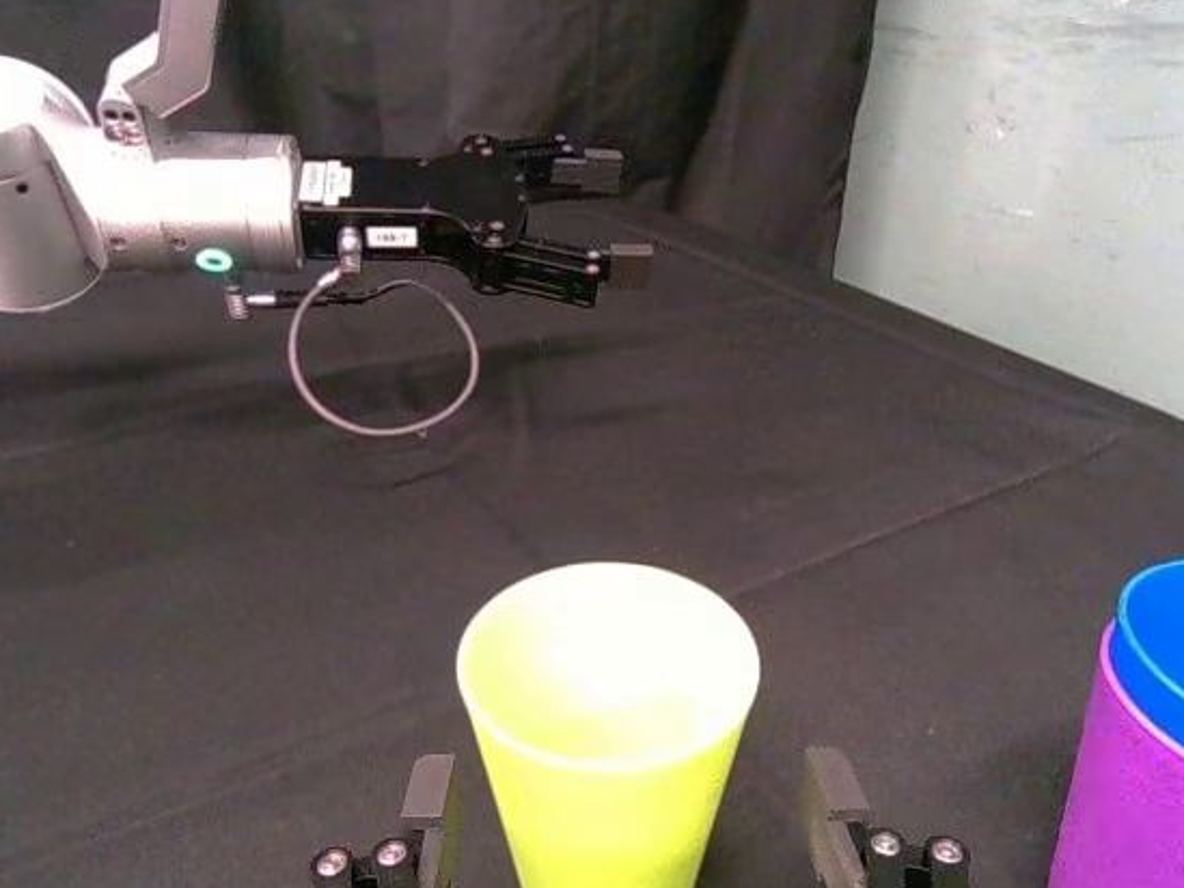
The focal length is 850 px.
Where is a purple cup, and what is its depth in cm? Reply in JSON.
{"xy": [1154, 867], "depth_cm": 17.1}
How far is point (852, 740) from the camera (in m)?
0.266
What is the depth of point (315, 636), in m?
0.311
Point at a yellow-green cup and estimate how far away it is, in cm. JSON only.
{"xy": [607, 677], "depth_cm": 21.5}
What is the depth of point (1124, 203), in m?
0.689
